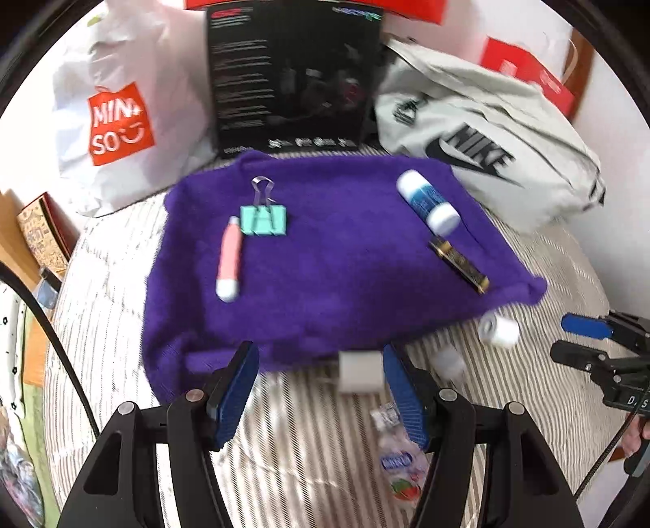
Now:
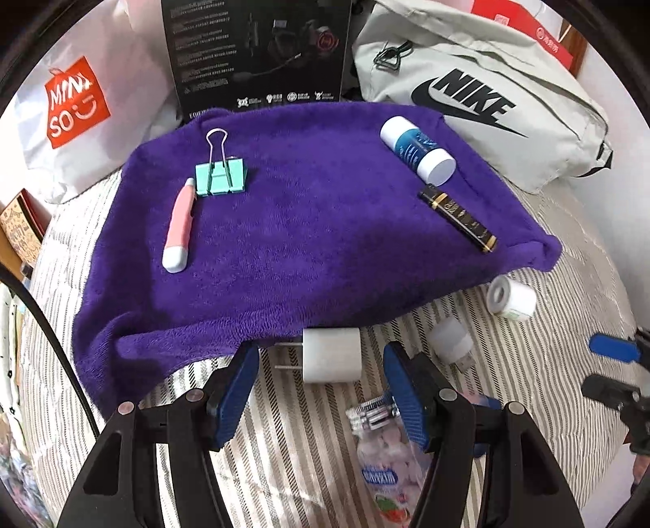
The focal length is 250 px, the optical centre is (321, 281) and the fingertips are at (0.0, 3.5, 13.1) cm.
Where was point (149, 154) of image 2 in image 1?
[195, 190]
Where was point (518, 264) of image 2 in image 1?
[508, 301]
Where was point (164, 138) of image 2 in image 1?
[208, 175]
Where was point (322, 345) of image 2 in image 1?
[353, 364]
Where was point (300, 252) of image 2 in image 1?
[332, 291]
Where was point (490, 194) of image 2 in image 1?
[488, 243]
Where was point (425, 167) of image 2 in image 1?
[433, 219]
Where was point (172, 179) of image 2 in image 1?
[217, 216]
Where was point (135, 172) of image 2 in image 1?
[182, 205]
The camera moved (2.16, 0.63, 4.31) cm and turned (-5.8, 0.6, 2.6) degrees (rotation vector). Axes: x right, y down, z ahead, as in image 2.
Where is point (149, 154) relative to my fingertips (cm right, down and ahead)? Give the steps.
Same point in image 1: (195, 190)
Lens distortion: too large to triangulate
Depth ≈ 17.7 cm
Right of the camera ≈ -16.8 cm
Down from the camera ≈ -12.5 cm
Offset = (right, down, depth) - fingertips = (-16.8, -12.5, 17.7) - (0.0, 3.5, 13.1) = (-16.8, -16.0, 4.6) cm
Between the fingers? no
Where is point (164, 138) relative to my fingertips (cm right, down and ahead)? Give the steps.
Same point in image 1: (208, 175)
Lens distortion: too large to triangulate
Depth ≈ 17.9 cm
Right of the camera ≈ -15.4 cm
Down from the camera ≈ -14.1 cm
Offset = (right, down, depth) - fingertips = (-15.4, -14.1, 17.9) - (0.0, 3.5, 13.1) = (-15.4, -17.6, 4.8) cm
Between the fingers? no
